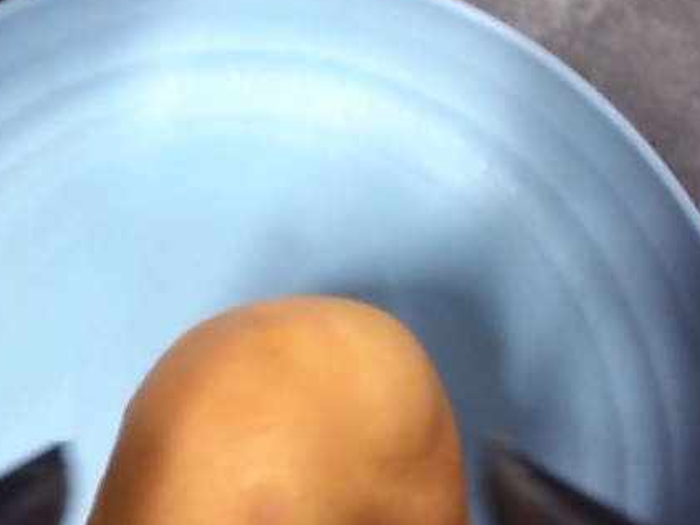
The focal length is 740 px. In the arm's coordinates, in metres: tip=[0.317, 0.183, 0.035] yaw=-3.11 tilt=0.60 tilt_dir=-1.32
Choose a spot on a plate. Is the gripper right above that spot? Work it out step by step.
Plate: pixel (70, 171)
Going straight down, the gripper lands at: (278, 461)
Error right in the picture ≈ -0.050 m
Error up in the picture ≈ 0.064 m
Picture right, in the arm's axes = (cos(yaw), sin(yaw)) = (cos(-3.11), sin(-3.11)) = (-1.000, -0.032)
Picture up, in the arm's axes = (-sin(yaw), cos(yaw)) = (0.032, -1.000)
Move = error right · picture right + error up · picture up = -0.050 · (-1.000, -0.032) + 0.064 · (0.032, -1.000) = (0.052, -0.062) m
New position = tip + move = (0.317, 0.183) + (0.052, -0.062) = (0.369, 0.121) m
Length of the move = √(0.052² + (-0.062)²) = 0.081 m
Lined up (within 0.02 m)? 0.081 ≥ 0.02, so no
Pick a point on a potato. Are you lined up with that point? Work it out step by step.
Potato: pixel (275, 502)
Going straight down, the gripper lands at: (278, 461)
Error right in the picture ≈ 0.005 m
Error up in the picture ≈ -0.006 m
Picture right, in the arm's axes = (cos(yaw), sin(yaw)) = (cos(-3.11), sin(-3.11)) = (-1.000, -0.032)
Picture up, in the arm's axes = (-sin(yaw), cos(yaw)) = (0.032, -1.000)
Move = error right · picture right + error up · picture up = 0.005 · (-1.000, -0.032) + (-0.006) · (0.032, -1.000) = (-0.005, 0.006) m
New position = tip + move = (0.317, 0.183) + (-0.005, 0.006) = (0.312, 0.189) m
Length of the move = √((-0.005)² + 0.006²) = 0.008 m
Lined up (within 0.02 m)? 0.008 < 0.02, so yes
